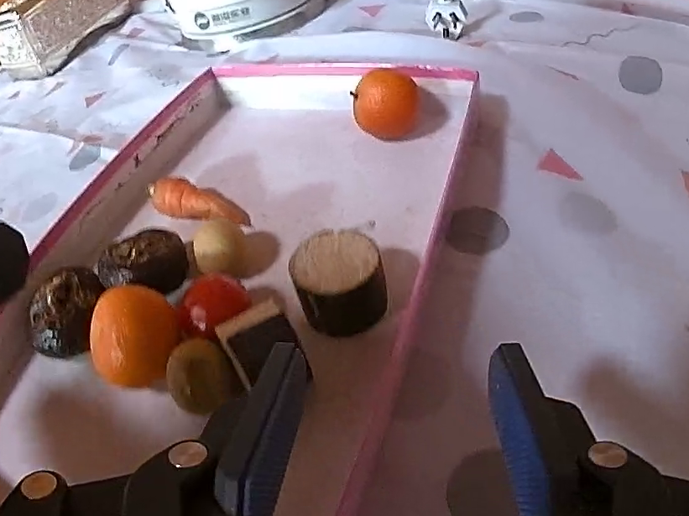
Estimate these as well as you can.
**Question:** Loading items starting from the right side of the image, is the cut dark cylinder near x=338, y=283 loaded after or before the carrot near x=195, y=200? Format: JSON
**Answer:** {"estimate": "before"}

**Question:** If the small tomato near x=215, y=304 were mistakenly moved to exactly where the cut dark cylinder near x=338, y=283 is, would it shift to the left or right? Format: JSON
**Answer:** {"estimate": "right"}

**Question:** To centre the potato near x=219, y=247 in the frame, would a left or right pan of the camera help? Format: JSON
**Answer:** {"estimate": "left"}

